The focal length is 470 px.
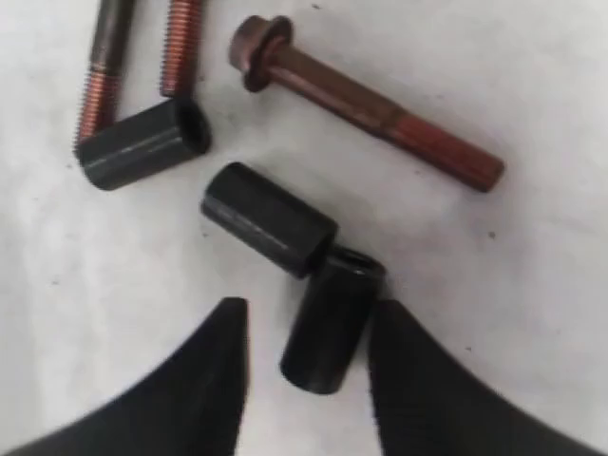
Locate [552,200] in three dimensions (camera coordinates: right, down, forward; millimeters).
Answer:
(62, -2, 118)

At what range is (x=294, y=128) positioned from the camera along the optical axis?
0.137 m

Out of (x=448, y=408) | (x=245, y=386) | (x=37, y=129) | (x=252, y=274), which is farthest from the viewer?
(x=37, y=129)

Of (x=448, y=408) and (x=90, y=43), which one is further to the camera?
(x=90, y=43)

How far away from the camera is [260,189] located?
5.00 inches

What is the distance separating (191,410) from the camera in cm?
6.9

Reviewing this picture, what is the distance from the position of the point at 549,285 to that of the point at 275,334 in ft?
0.253

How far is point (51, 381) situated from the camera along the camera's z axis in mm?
172

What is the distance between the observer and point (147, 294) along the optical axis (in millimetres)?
157

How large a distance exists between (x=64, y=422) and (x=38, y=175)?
90mm

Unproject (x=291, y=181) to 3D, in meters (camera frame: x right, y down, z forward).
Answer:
(-0.004, -0.008, 0.139)

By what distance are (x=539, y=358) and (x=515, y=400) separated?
1.3 cm

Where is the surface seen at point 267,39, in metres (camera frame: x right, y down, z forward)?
(-0.010, -0.044, 0.124)

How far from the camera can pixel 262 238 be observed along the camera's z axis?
0.128 m

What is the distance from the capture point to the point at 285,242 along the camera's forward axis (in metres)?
0.125

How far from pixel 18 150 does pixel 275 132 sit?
9.9cm

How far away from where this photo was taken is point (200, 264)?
0.492ft

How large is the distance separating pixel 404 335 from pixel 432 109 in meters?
0.062

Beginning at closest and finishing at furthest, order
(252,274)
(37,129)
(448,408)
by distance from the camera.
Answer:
(448,408), (252,274), (37,129)

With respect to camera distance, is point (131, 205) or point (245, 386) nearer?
point (245, 386)

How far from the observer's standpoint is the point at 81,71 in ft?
0.524

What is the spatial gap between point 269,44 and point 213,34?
28mm

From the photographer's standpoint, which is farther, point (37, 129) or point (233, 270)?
point (37, 129)
